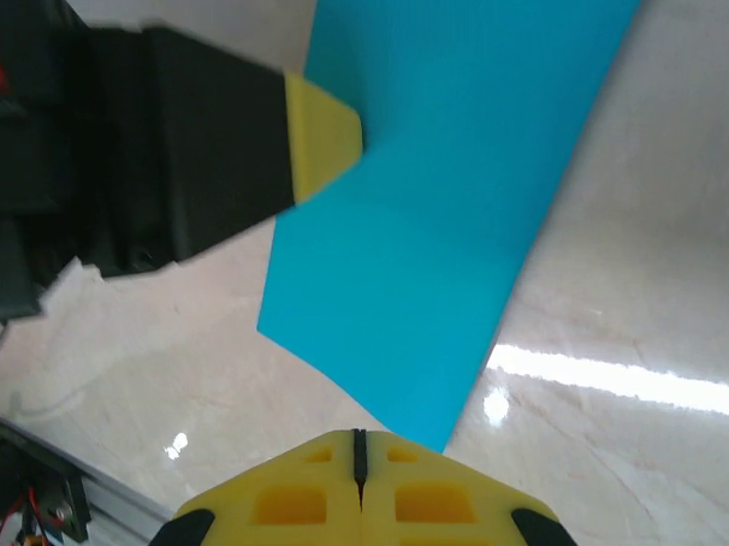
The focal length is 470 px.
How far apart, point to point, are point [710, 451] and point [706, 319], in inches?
About 1.5 inches, straight-line.

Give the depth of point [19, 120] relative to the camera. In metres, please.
0.087 metres, roughly.

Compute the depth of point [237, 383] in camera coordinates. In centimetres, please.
23.0 centimetres.

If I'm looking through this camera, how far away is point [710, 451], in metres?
Depth: 0.130 metres.

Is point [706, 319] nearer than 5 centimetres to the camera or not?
no

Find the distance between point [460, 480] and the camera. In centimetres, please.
The depth is 7.0 centimetres.

